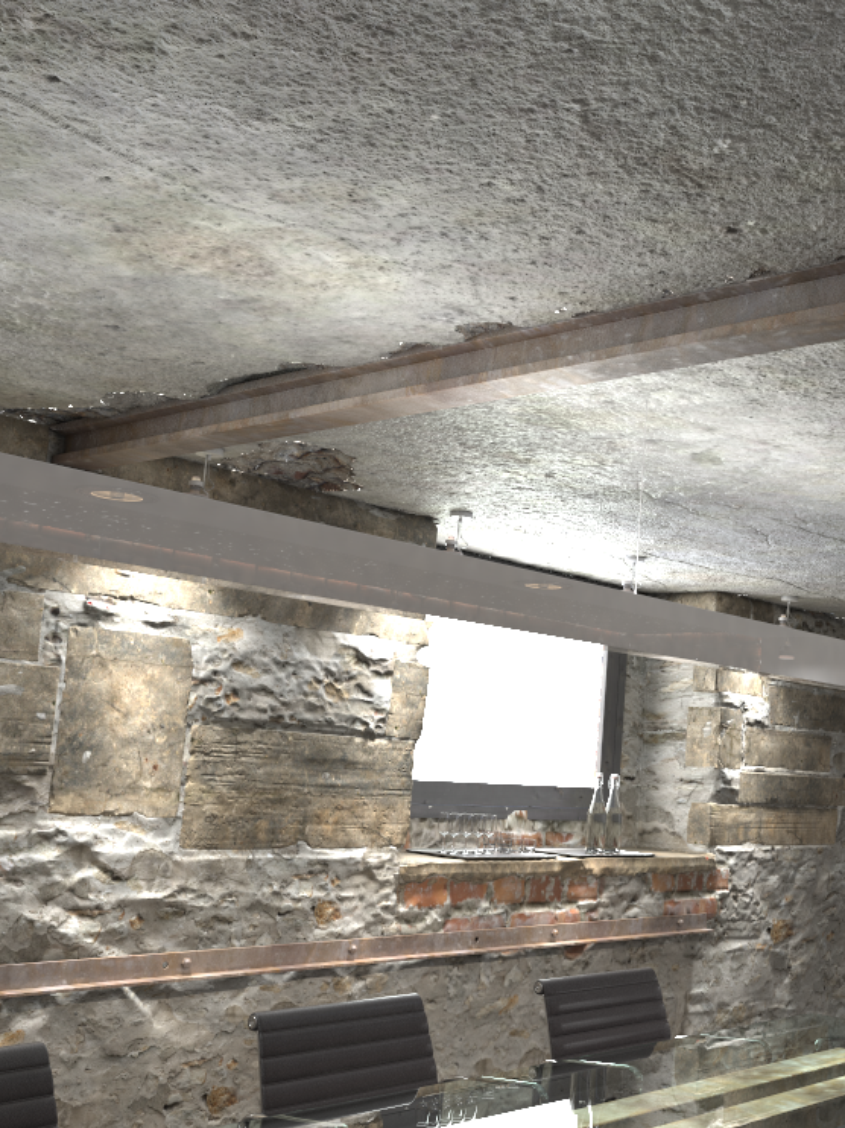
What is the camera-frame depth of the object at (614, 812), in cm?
508.8
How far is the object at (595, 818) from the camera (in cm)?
501.7
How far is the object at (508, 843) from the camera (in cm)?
472.6
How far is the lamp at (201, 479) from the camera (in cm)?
347.4
